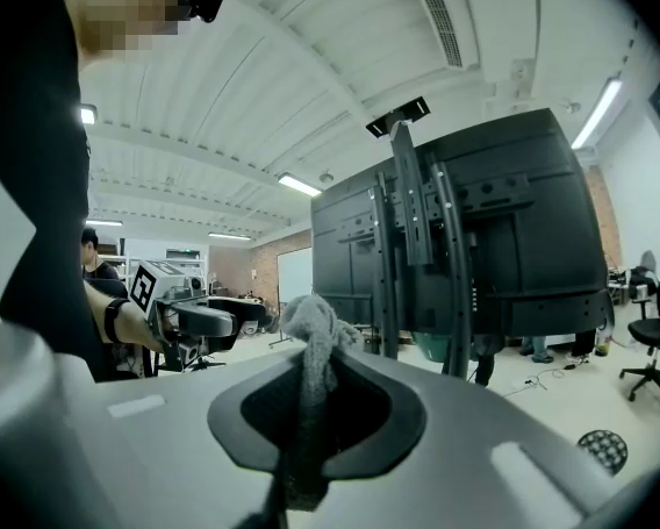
Input: Checking: how far is the grey cloth from my camera right now? Reply in plain English.
Output: The grey cloth sits about 3.2 in away.
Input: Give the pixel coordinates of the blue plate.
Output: I can't spot any blue plate.
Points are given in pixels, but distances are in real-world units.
Input: Let me check the distance from pixel (411,158) to pixel (282,266). Reply in plain English.
Output: Straight line: 114.2 in.
